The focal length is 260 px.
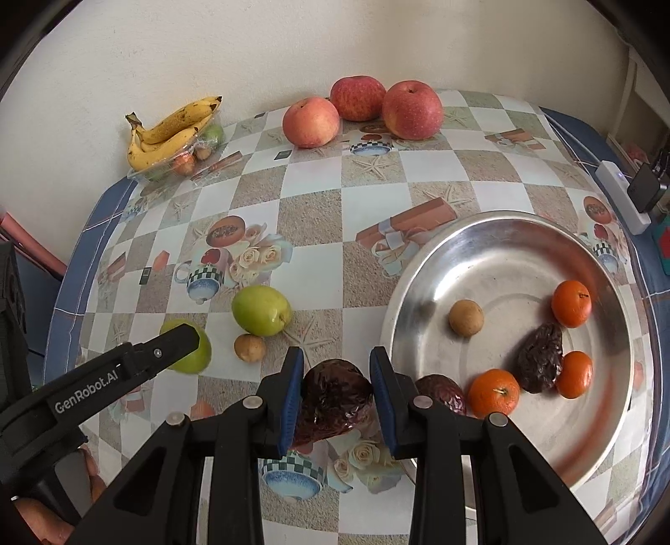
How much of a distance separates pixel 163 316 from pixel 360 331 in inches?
8.53

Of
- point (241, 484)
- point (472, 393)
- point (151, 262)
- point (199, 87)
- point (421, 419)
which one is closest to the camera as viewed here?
point (241, 484)

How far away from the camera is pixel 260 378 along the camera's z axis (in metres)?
0.193

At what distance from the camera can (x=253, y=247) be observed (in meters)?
0.248

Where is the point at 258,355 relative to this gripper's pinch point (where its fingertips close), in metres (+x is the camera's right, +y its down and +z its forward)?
(-0.058, 0.015, 0.056)

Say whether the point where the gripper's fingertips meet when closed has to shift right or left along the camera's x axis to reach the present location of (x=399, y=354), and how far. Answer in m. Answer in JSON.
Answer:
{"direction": "right", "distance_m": 0.041}

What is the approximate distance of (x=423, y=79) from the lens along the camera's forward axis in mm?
308

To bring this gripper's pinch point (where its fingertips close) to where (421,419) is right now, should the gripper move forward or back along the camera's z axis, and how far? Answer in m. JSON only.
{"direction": "back", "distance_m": 0.059}

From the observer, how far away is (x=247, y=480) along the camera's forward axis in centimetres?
4.7

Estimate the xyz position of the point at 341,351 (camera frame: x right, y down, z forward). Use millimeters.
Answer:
(6, 48, 190)

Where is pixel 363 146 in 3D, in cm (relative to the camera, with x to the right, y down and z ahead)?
(3.6, -17.2, 27.8)

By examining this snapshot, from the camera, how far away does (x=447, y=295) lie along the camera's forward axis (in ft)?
0.608

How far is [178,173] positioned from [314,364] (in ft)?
1.247

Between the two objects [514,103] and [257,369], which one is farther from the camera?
[514,103]

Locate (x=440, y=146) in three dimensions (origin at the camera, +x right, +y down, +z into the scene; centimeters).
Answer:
(12.7, -16.8, 25.4)

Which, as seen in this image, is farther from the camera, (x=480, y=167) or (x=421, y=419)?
(x=480, y=167)

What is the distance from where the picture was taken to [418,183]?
230mm

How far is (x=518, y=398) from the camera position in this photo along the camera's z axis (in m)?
0.125

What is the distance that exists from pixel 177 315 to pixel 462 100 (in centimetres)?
49.2

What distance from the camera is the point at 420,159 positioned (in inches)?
9.72

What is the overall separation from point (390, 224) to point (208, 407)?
230mm

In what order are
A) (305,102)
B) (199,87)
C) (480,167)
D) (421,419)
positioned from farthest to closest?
(199,87), (305,102), (480,167), (421,419)

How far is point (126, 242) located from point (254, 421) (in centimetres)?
42.0

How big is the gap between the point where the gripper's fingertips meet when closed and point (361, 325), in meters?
0.070

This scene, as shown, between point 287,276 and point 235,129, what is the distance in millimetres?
350

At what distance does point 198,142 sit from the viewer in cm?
30.8

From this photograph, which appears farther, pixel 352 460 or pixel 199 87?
pixel 199 87
